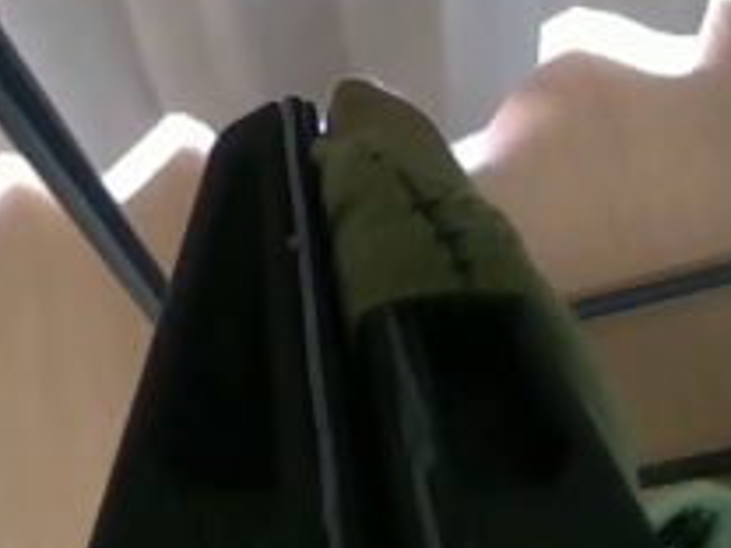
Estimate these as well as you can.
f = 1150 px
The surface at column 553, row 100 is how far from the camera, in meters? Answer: 1.224 m
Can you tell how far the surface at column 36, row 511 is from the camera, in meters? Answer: 1.104 m
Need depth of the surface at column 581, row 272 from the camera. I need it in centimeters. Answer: 114.2 cm
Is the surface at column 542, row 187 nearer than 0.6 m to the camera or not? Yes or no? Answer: No
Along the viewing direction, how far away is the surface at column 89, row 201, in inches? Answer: 19.9 in
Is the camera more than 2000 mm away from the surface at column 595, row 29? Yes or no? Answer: No
